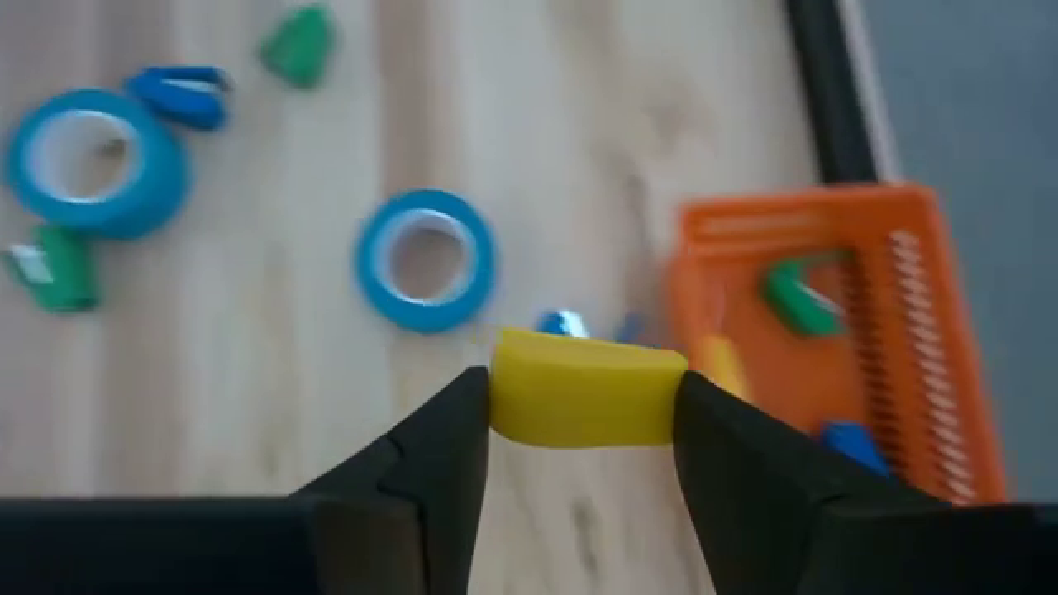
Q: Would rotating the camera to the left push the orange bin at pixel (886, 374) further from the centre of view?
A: yes
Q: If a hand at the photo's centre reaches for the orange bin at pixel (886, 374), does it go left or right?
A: right
